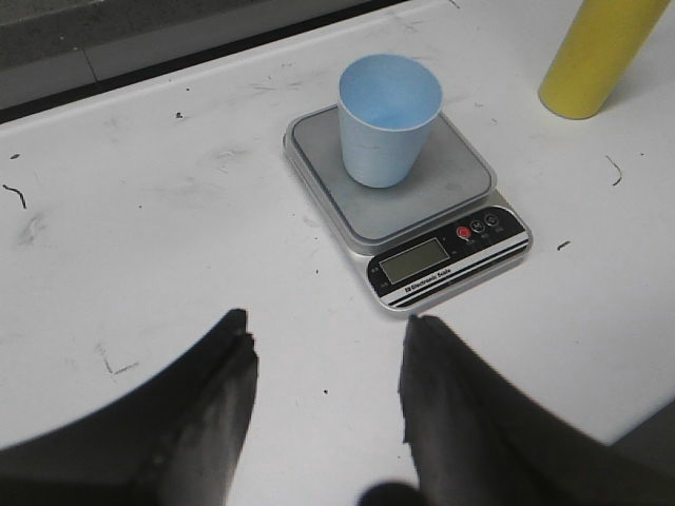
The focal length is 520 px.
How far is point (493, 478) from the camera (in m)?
0.075
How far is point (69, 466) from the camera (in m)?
0.061
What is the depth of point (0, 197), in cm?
44.4
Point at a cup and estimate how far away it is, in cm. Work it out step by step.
Position in the image: (390, 94)
Opposite edges: (390, 54), (390, 186)
Span in the image = 186 − 54 = 132 px
Actual span ≈ 9.9 cm
Distance = focal length × actual span / span in the image = 520 × 9.9 / 132 = 39.0 cm
